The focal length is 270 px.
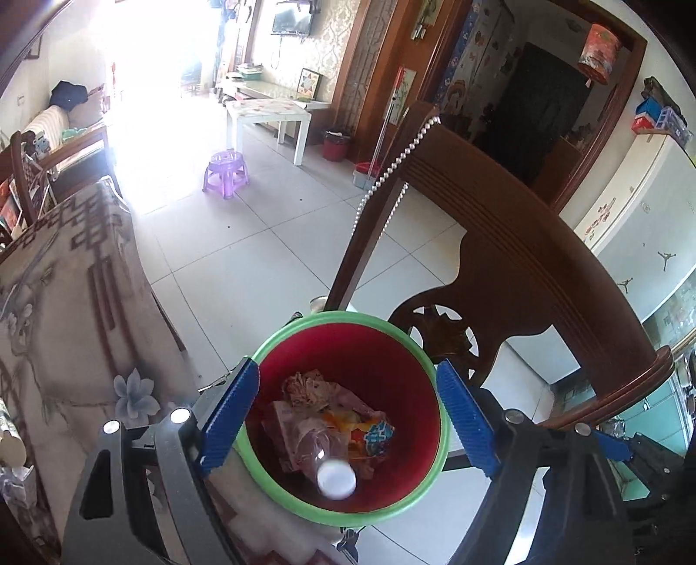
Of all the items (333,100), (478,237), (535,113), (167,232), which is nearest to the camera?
(478,237)

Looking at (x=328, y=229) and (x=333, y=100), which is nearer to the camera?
(x=328, y=229)

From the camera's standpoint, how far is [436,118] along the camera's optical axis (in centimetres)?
24.8

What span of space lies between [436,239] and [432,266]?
0.978ft

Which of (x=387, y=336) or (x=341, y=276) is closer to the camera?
(x=387, y=336)

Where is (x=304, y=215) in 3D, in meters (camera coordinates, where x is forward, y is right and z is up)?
(1.561, -0.264, 0.467)

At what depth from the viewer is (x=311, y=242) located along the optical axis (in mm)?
1433

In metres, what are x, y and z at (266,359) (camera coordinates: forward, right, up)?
(0.283, -0.091, -0.074)

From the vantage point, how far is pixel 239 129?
1.44m

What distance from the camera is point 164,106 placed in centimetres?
253.8

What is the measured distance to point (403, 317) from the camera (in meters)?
0.37

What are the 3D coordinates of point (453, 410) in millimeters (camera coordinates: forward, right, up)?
(93, 42, -47)

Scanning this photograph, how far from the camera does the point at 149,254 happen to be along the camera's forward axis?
1.12 metres

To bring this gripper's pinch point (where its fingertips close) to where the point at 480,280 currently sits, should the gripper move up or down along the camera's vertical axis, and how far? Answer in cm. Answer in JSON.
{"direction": "up", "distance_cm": 4.9}

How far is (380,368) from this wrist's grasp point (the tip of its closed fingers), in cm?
25.5

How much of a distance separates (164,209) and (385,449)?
1.73 metres

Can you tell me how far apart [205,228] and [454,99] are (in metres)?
2.23

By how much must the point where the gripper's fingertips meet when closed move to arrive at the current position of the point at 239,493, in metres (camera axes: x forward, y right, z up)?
(0.035, -0.092, -0.135)

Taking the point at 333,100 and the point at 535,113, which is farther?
the point at 535,113

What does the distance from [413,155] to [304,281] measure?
1041 mm

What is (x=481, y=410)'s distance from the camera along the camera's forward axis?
0.08 m

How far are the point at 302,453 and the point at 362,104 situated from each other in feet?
7.55

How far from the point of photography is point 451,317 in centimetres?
33.0

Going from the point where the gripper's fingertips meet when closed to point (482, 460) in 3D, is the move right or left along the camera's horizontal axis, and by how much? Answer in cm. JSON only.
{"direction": "right", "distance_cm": 4.3}

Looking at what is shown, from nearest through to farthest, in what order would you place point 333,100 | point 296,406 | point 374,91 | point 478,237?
point 478,237
point 296,406
point 374,91
point 333,100

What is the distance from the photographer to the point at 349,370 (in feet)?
1.32

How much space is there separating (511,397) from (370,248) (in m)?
1.28
